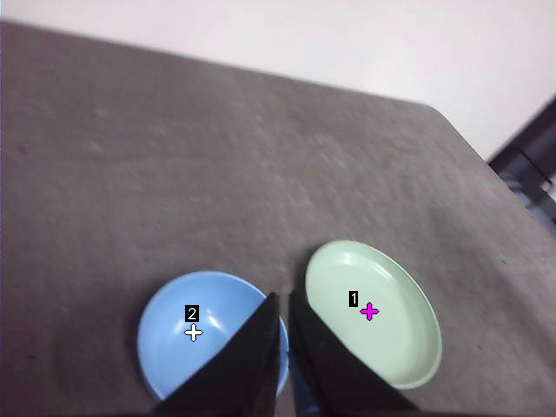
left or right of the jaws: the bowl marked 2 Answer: Left.
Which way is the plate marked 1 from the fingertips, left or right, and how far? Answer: Right 10.9 cm.
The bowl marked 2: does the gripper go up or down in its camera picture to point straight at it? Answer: Down.
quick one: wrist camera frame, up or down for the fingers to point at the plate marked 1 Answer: Down.
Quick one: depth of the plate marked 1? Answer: 51.4 cm.
